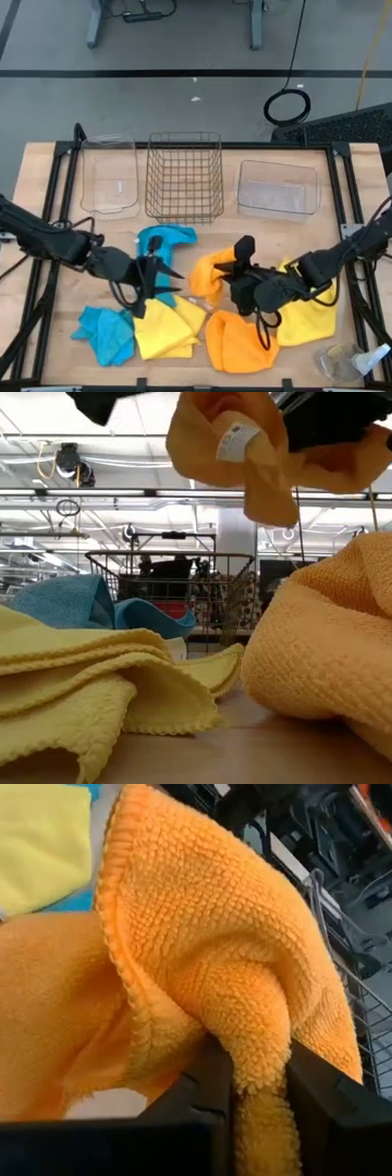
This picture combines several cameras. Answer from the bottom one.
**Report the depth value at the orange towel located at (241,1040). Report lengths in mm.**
Looks like 80mm.

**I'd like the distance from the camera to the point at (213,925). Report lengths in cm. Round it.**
Around 8cm.

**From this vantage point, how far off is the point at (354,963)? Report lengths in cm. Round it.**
I'd estimate 69cm.

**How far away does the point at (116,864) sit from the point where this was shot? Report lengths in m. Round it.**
It's roughly 0.08m from the lens.

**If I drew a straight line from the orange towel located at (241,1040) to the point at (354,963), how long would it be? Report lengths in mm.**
That's roughly 684mm.

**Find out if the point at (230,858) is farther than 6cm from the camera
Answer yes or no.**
yes

